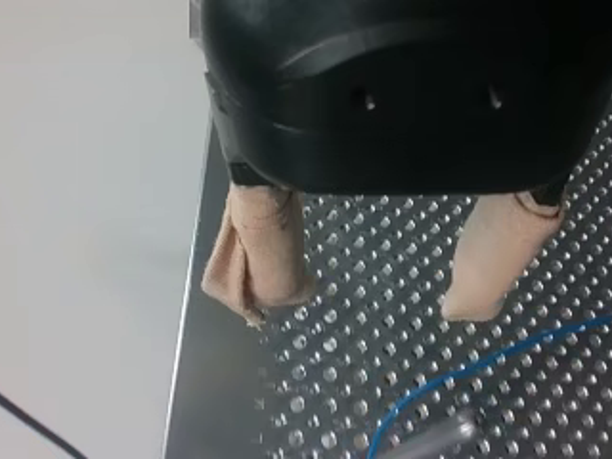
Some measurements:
Camera-to-spot at (553, 284) range? [inches]
17.0

is the spot at (85, 398) further away than 20 in from cam
(Y/N)
N

How far does the spot at (306, 406) lie from the point of view of this shot? [inches]
13.9

camera to the spot at (79, 243) distance pls
[inches]
15.0

What depth would a depth sensor at the camera report for the spot at (88, 121)? [inches]
16.8

Give me the range from the camera to the spot at (331, 322). [inches]
15.1

How far apart are the spot at (85, 398) and the spot at (79, 243) in real space, point to point? [inches]
3.9

